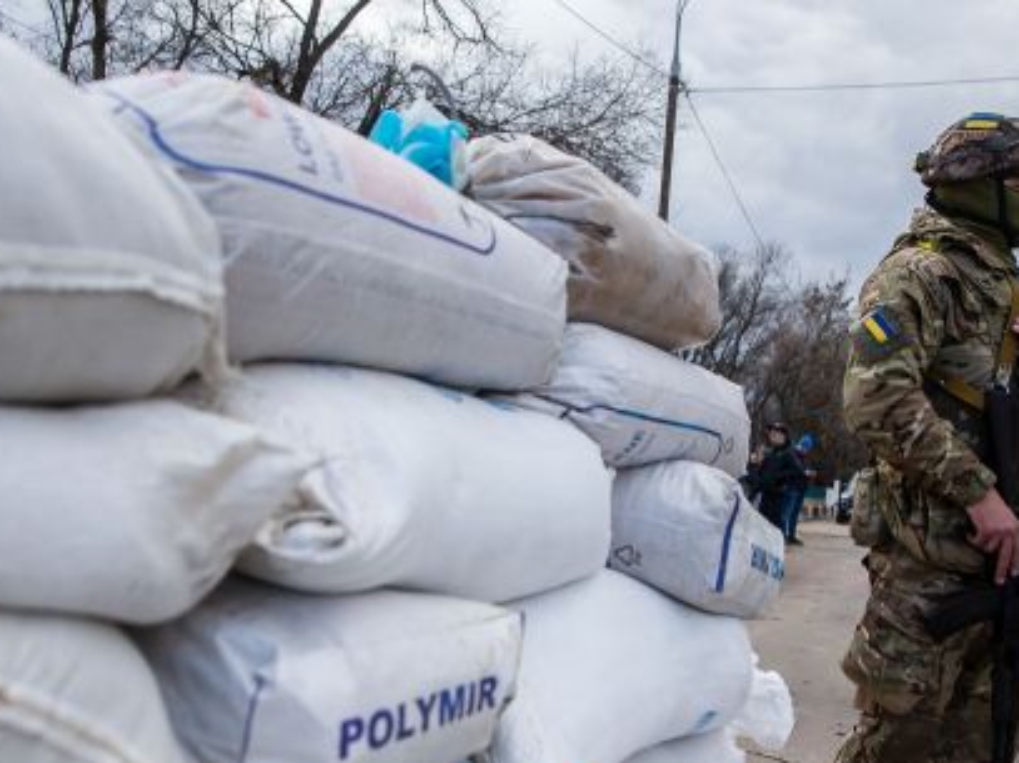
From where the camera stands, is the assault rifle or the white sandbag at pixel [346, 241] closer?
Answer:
white sandbag
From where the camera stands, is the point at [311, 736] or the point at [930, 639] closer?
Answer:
point at [311, 736]
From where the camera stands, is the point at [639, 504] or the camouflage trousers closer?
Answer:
point at [639, 504]
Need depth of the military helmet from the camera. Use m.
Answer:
2.64
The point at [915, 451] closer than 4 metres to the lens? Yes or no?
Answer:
yes
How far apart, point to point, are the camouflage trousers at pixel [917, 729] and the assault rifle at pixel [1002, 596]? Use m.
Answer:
0.30
